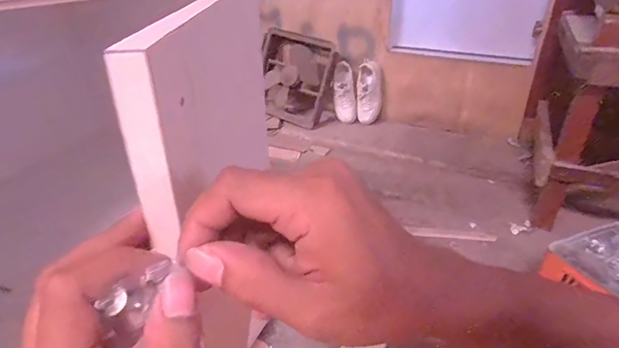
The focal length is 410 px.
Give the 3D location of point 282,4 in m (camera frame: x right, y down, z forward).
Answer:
(-0.129, -0.815, 1.954)

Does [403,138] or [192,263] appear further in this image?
[403,138]

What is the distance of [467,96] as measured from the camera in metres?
1.70

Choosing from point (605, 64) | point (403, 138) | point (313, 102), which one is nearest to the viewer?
point (605, 64)

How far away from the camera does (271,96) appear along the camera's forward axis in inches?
74.81

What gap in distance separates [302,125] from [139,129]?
171.0 cm

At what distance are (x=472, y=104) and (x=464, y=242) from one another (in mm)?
731

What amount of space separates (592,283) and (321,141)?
120.7 centimetres

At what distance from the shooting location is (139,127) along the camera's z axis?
0.19m

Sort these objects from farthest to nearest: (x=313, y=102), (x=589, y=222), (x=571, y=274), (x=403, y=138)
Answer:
1. (x=313, y=102)
2. (x=403, y=138)
3. (x=589, y=222)
4. (x=571, y=274)

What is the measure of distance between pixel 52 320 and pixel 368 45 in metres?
1.89

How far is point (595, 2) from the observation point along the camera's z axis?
120.0cm

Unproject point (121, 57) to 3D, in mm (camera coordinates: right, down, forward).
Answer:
(-79, -49, 170)

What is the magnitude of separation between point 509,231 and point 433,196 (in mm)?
259

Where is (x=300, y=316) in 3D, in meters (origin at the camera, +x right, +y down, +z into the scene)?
(-0.004, 0.061, 0.174)

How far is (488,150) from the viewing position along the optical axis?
168.3 cm

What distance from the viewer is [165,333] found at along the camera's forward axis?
0.549 ft

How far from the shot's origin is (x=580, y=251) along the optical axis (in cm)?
80.2

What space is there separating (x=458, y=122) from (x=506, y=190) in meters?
0.43

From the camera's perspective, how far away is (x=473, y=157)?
5.673 ft

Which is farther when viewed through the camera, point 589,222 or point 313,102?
point 313,102

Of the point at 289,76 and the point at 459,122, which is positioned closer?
the point at 459,122

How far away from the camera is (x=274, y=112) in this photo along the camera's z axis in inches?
74.99
